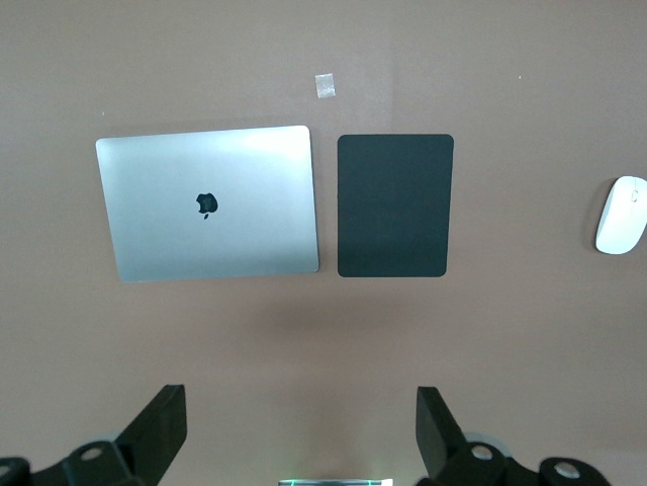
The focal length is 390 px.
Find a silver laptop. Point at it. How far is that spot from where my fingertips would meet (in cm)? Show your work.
Where the fingertips would meet: pixel (302, 395), depth ≈ 16.4 cm
Silver laptop: pixel (205, 205), depth ≈ 56.0 cm
Forward = object depth - fingertip depth = 56.0 - 16.4 = 39.6 cm
Right of the fingertips ≈ -16.3 cm
Down from the fingertips ≈ -12.3 cm
Straight-line distance = √(forward² + right² + down²) = √(39.6² + (-16.3)² + (-12.3)²) = 44.6 cm
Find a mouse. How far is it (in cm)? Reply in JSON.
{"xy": [623, 220], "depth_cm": 55.4}
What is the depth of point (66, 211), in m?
0.577
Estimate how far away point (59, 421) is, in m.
0.653
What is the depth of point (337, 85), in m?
0.536
